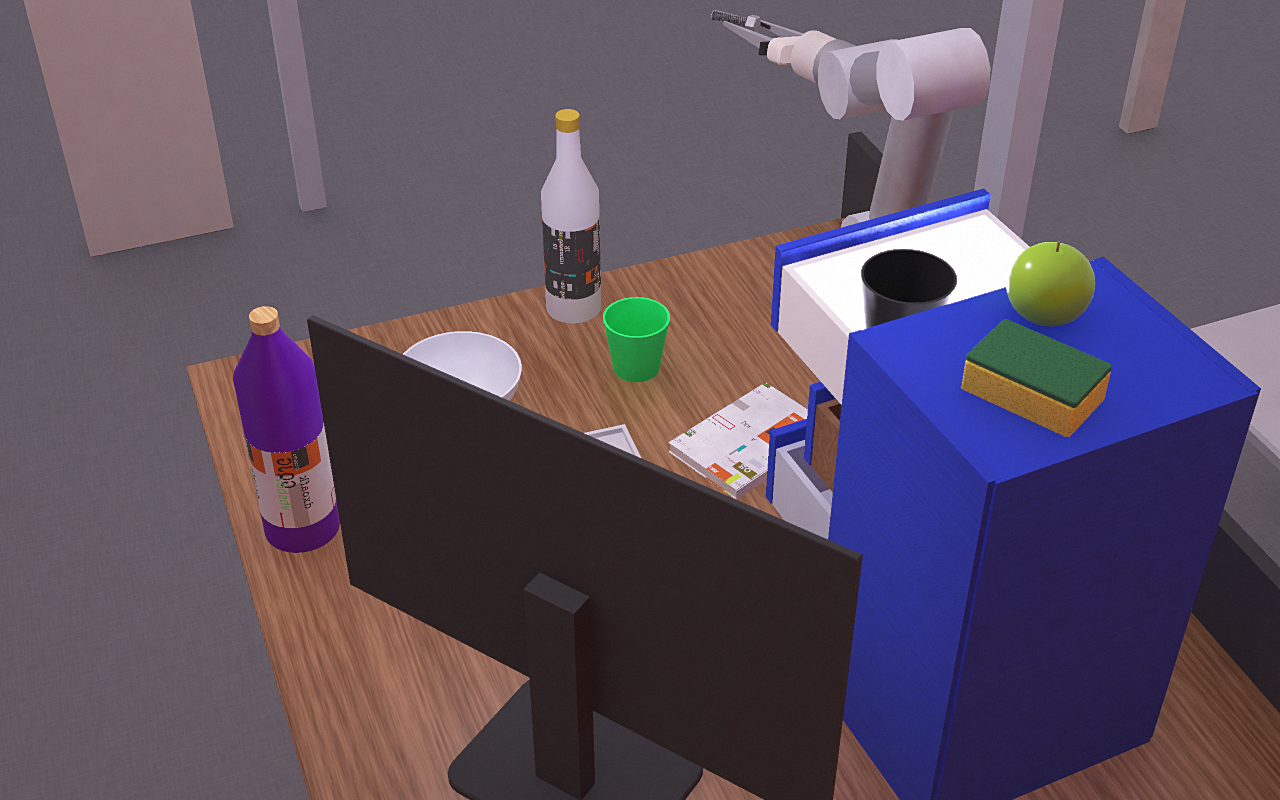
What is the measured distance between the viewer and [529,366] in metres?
2.167

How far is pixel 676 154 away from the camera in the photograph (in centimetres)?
402.3

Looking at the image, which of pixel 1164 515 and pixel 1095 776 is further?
pixel 1095 776

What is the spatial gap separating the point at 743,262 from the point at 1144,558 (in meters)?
0.988

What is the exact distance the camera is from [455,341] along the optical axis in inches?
83.91

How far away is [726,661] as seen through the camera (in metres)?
1.408

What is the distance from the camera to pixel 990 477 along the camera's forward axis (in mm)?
1312

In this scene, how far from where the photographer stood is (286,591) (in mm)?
1856

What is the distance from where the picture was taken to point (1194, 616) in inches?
71.87

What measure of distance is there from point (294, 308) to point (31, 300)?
0.576 meters

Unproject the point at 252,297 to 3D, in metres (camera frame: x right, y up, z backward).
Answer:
(-0.842, 0.223, -3.571)

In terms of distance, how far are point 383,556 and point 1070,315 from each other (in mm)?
699

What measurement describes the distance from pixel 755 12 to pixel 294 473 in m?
3.094

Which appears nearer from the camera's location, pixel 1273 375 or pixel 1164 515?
pixel 1164 515

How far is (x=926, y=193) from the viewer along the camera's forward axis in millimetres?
2029

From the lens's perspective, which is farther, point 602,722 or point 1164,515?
point 602,722

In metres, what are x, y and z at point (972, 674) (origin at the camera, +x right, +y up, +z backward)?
(0.296, -0.244, -1.463)

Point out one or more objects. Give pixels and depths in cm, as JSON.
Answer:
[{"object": "monitor", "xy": [588, 591], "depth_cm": 146.6}, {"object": "bottle", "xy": [285, 438], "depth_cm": 179.2}]
